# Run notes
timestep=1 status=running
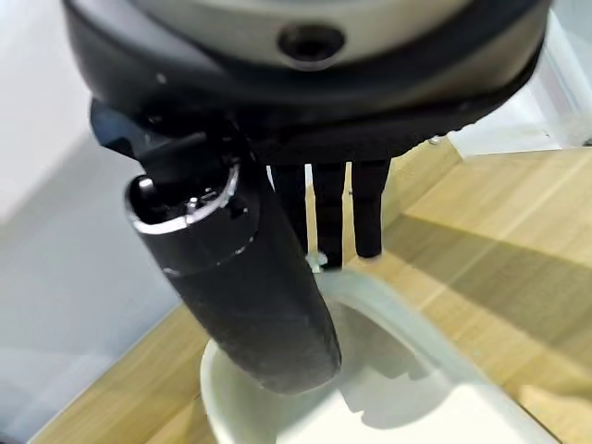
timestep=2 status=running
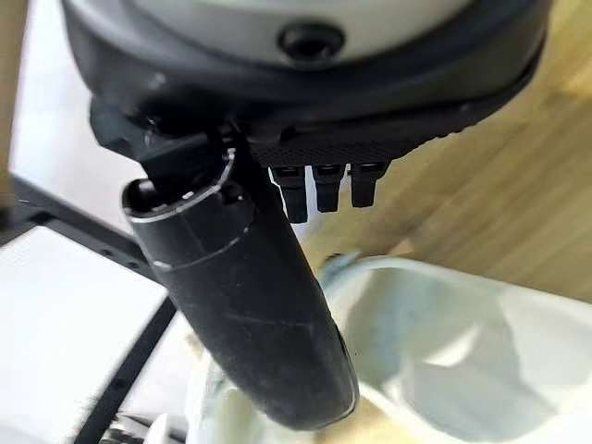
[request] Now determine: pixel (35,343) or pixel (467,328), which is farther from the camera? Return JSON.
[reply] {"value": "pixel (35,343)"}
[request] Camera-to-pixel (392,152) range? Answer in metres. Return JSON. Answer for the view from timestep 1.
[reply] {"value_m": 0.074}
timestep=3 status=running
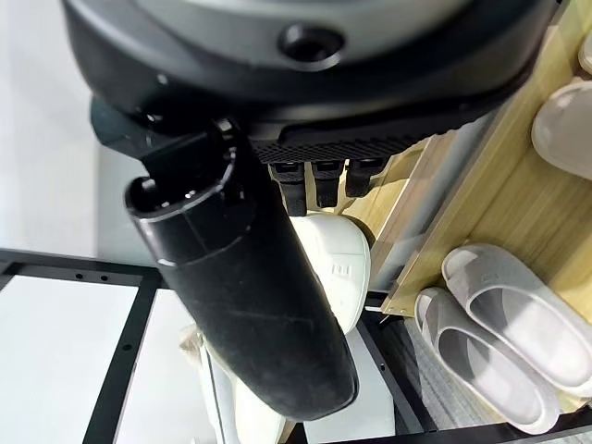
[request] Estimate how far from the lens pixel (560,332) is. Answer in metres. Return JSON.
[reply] {"value_m": 0.320}
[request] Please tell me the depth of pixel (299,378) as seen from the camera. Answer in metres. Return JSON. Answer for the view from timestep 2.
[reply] {"value_m": 0.082}
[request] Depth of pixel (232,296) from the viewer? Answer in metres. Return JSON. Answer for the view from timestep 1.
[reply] {"value_m": 0.062}
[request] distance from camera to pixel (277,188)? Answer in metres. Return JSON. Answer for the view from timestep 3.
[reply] {"value_m": 0.067}
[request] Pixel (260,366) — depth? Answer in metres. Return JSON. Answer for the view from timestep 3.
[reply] {"value_m": 0.071}
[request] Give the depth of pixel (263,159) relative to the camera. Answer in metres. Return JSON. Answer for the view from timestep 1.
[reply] {"value_m": 0.068}
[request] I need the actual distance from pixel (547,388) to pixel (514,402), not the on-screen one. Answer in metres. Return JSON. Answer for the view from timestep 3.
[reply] {"value_m": 0.043}
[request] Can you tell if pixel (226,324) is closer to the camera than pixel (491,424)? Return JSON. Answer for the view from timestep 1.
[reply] {"value": true}
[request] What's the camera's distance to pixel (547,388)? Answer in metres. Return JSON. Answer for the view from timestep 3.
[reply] {"value_m": 0.324}
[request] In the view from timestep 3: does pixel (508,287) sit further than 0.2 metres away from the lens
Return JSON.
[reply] {"value": true}
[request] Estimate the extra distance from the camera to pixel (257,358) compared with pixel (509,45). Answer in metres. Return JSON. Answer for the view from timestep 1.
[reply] {"value_m": 0.031}
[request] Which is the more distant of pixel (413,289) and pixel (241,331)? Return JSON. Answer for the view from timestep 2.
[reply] {"value": "pixel (413,289)"}
